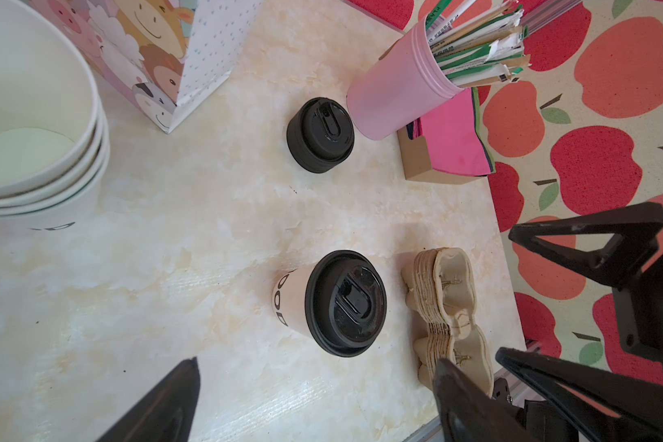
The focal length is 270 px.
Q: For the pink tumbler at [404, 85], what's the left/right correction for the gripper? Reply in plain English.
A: Probably 0.124 metres right.
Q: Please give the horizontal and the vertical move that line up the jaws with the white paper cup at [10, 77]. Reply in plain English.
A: Move the gripper 0.173 metres left and 0.084 metres up.
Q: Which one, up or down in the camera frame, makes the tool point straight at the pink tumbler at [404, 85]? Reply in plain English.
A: Up, toward the pink tumbler at [404, 85].
